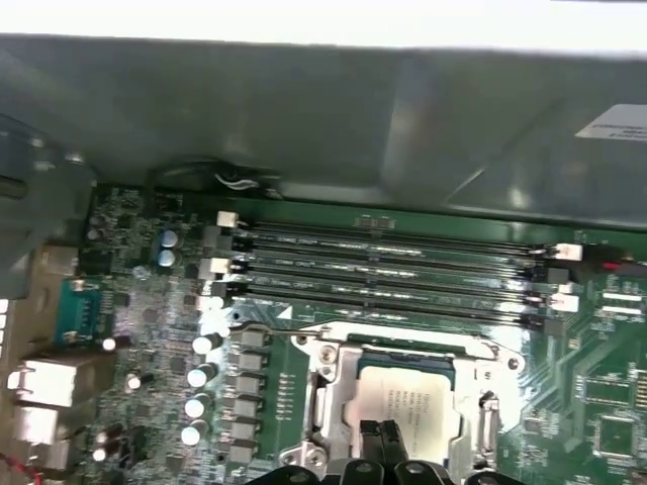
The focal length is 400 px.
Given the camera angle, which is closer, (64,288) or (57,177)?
(57,177)

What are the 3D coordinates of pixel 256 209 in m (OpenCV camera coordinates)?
(-0.032, -0.018, 0.188)

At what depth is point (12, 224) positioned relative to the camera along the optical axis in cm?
13.2

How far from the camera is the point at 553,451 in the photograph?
0.171 meters

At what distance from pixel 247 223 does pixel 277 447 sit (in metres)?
0.104

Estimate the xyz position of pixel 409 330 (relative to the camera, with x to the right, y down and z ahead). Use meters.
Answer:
(0.038, 0.037, 0.179)

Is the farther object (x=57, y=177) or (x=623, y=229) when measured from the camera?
(x=623, y=229)

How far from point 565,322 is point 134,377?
0.634 feet

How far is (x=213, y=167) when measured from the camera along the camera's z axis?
0.147 m

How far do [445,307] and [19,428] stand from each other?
18.8cm

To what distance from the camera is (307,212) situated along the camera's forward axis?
0.612ft

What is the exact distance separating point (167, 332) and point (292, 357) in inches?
2.43

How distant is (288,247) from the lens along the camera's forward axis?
0.609 ft

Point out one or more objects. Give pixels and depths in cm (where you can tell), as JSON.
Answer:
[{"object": "case wall", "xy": [304, 112]}, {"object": "white label", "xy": [617, 121], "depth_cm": 7.6}, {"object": "cpu", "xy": [409, 409], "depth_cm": 17.0}]

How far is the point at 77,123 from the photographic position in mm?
111

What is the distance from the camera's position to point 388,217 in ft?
0.599

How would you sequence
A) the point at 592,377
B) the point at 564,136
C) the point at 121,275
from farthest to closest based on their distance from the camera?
the point at 121,275 → the point at 592,377 → the point at 564,136

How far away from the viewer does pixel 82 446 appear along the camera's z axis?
0.186 m
